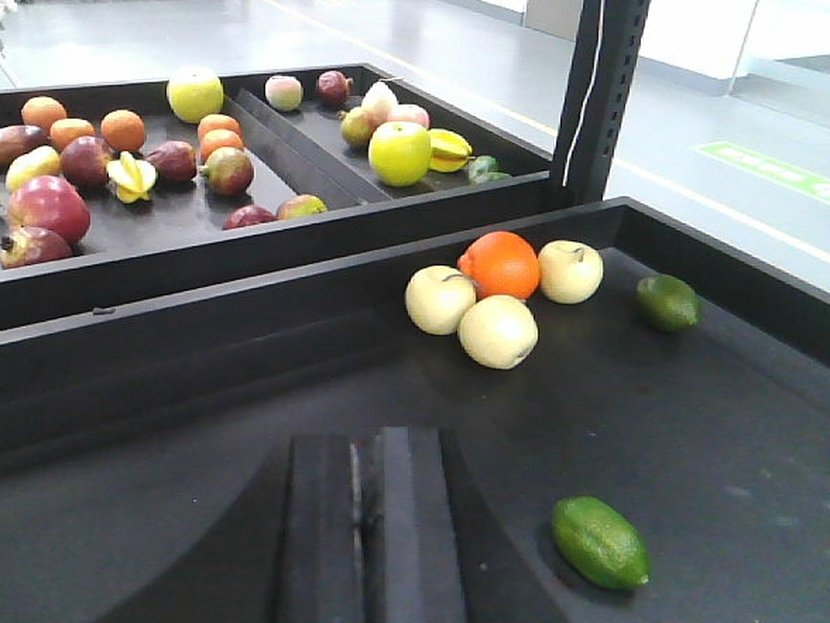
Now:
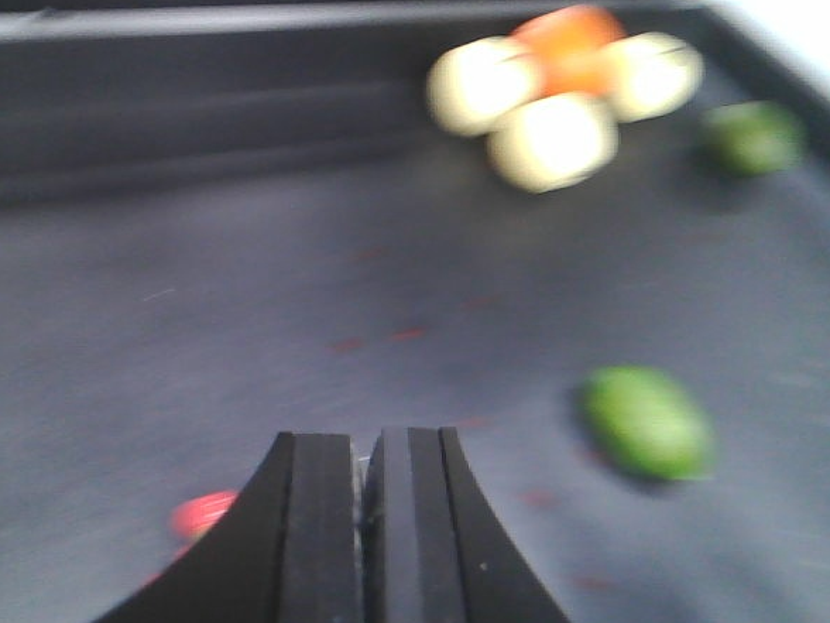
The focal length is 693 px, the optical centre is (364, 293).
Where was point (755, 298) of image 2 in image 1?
[693, 429]
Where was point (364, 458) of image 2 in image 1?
hidden
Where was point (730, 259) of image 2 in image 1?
[666, 400]
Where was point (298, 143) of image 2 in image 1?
[303, 363]
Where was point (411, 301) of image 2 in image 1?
hidden
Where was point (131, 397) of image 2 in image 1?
hidden
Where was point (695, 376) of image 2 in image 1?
[647, 498]
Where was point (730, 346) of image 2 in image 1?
[675, 471]
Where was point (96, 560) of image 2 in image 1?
out of view
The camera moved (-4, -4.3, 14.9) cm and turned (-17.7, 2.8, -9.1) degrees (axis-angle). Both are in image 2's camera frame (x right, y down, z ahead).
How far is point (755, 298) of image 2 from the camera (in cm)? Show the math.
Match in image 1: (693, 429)
Lens distortion: small
Without the rotation = (693, 429) rotated by (17.7, -2.8, 9.1) degrees = (638, 259)
Shift in x = 638 - 755 = -117 px
Pixels from centre = 638 - 364 = 274 px
Depth = (focal length * move right - pixels from centre * move ahead) / shift = (693 * (-4) - 274 * 14.9) / (-117) = (-2772 - 4082.6) / (-117) = -6854.6 / (-117) = 58.6 cm
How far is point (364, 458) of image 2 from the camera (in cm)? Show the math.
Match in image 1: hidden, so can't triangulate
Depth by eye ≈ 41.9 cm
